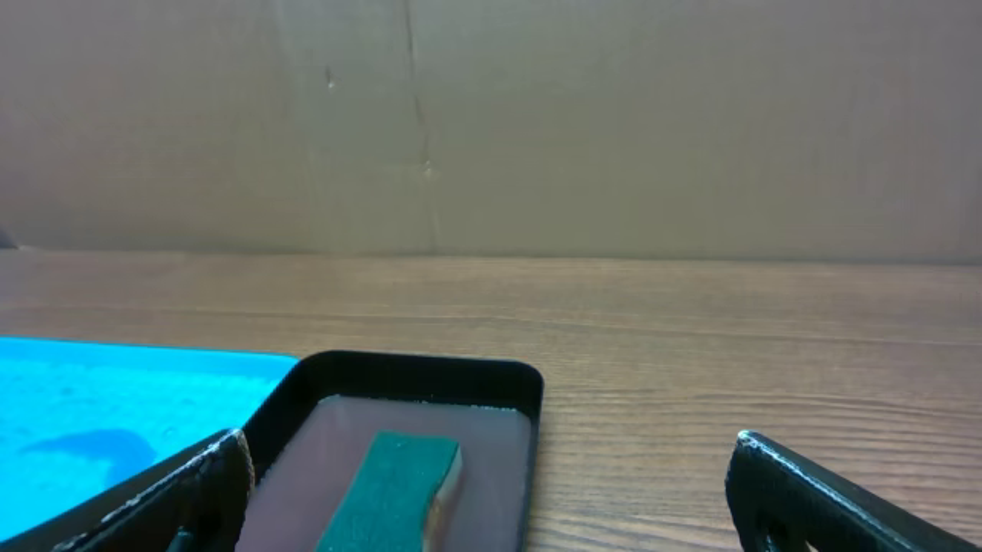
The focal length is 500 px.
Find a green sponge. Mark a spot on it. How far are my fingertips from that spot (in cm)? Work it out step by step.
Where the fingertips would meet: at (485, 456), depth ~ 9.5 cm
Green sponge: at (390, 511), depth ~ 26.0 cm
Forward = object depth - fingertip depth = 26.0 - 9.5 = 16.5 cm
Right of the fingertips ~ -5.0 cm
Down from the fingertips ~ 9.0 cm
Straight-line distance = sqrt(forward**2 + right**2 + down**2) = sqrt(16.5**2 + (-5.0)**2 + 9.0**2) = 19.4 cm
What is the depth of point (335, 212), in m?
0.654
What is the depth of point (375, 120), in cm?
58.5
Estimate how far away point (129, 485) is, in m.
0.069
